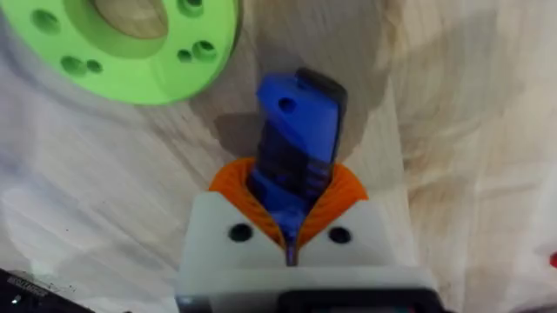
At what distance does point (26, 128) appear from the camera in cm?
18.8

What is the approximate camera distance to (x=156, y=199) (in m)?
0.235

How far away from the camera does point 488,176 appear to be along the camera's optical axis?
8.73 inches

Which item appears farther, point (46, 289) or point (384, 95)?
point (46, 289)

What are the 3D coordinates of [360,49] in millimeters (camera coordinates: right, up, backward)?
(39, 50, -157)

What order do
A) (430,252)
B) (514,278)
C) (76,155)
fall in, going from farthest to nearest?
(514,278)
(430,252)
(76,155)

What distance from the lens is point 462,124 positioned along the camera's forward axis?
18.9 cm

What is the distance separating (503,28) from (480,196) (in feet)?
0.440

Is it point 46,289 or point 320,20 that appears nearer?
point 320,20

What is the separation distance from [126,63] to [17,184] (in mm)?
159

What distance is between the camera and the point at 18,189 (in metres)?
0.227

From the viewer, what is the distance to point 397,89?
0.172m

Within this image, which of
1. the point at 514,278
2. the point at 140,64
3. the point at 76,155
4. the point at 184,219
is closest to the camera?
the point at 140,64

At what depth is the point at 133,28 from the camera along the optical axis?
5.67 inches

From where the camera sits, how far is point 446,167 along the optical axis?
0.214m

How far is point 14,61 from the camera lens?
0.520ft

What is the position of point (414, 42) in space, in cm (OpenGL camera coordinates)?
(6.4, 5.3, -15.4)

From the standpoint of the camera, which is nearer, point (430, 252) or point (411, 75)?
point (411, 75)

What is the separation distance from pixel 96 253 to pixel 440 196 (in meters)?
0.297

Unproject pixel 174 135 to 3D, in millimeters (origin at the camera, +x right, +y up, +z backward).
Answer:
(-65, 10, -192)

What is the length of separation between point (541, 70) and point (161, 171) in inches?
9.01

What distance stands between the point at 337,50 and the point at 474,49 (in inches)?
2.68

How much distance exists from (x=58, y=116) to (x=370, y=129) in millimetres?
181
